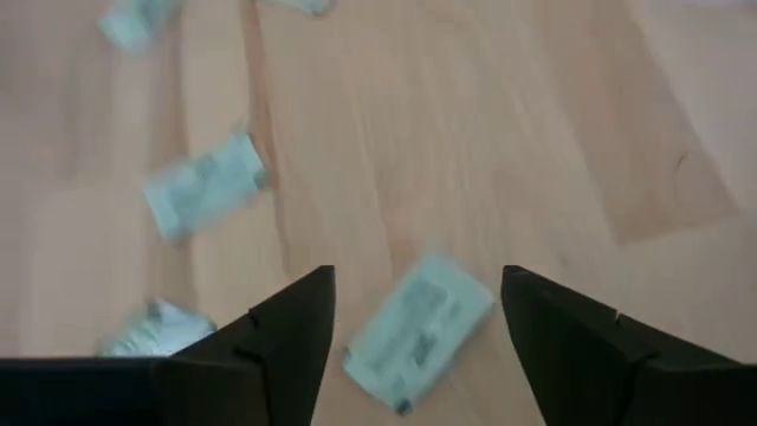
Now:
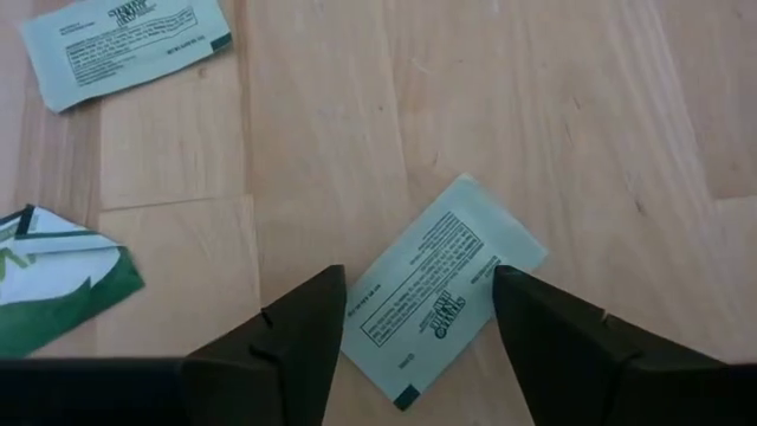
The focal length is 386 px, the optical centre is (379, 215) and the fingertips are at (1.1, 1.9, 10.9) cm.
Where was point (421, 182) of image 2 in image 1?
[401, 257]
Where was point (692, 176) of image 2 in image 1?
[601, 232]
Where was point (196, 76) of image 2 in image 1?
[249, 207]
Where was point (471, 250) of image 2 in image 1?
[439, 301]
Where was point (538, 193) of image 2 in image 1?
[487, 256]
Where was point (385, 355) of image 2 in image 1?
[383, 381]
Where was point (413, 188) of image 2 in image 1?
[395, 260]
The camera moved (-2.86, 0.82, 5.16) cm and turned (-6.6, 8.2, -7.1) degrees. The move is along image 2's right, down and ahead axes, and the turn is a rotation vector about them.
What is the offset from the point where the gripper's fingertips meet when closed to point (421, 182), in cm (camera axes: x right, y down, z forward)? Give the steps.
In image 1: (401, 257)
Lens distortion: small
Corrected for the turn = (401, 257) rotated by (6.6, -8.2, 7.1) degrees = (343, 211)
Parallax in x = 343 - 421 = -78 px
Pixels from centre = 343 - 379 = -36 px
Depth = (focal length * move right - pixels from centre * move ahead) / parallax = (386 * (-2.86) - (-36) * 5.16) / (-78) = (-1103.96 - (-185.76)) / (-78) = -918.2 / (-78) = 11.8 cm
Right of the camera = (x - centre x) * depth / focal length = (421 - 379) * 11.8 / 386 = 1.3 cm
Down from the camera = (y - centre y) * depth / focal length = (182 - 215) * 11.8 / 386 = -1.0 cm
From the fingertips = (right, down, depth) - fingertips = (1.3, -1.0, 11.8) - (1.1, 1.9, 10.9) = (0.2, -2.9, 0.9) cm
Between the fingers? no
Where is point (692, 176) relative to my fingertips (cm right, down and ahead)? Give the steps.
In image 1: (601, 232)
Lens distortion: small
Corrected for the turn = (601, 232) rotated by (6.6, -8.2, 7.1) degrees = (532, 210)
Parallax in x = 532 - 692 = -160 px
Pixels from centre = 532 - 379 = 153 px
Depth = (focal length * move right - pixels from centre * move ahead) / parallax = (386 * (-2.86) - 153 * 5.16) / (-160) = (-1103.96 - 789.48) / (-160) = -1893.44 / (-160) = 11.8 cm
Right of the camera = (x - centre x) * depth / focal length = (692 - 379) * 11.8 / 386 = 9.6 cm
Down from the camera = (y - centre y) * depth / focal length = (176 - 215) * 11.8 / 386 = -1.2 cm
From the fingertips = (right, down, depth) - fingertips = (9.6, -1.2, 11.8) - (1.1, 1.9, 10.9) = (8.5, -3.1, 0.9) cm
Between the fingers? no
